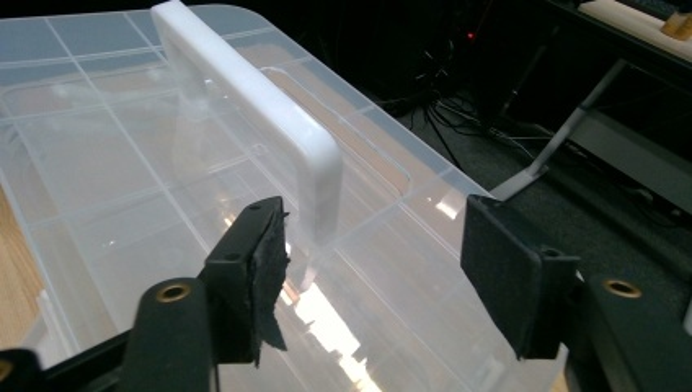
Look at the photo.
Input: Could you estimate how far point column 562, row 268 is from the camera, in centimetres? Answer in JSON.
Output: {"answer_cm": 6.8}
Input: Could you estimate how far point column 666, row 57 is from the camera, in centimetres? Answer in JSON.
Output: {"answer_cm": 81.2}
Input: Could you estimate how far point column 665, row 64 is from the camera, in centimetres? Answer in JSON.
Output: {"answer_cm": 81.6}
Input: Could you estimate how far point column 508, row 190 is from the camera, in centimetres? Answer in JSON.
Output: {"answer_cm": 150.8}
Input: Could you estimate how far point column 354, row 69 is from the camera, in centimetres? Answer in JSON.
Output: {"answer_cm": 174.3}
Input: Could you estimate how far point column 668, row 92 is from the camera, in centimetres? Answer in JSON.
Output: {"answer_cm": 136.0}
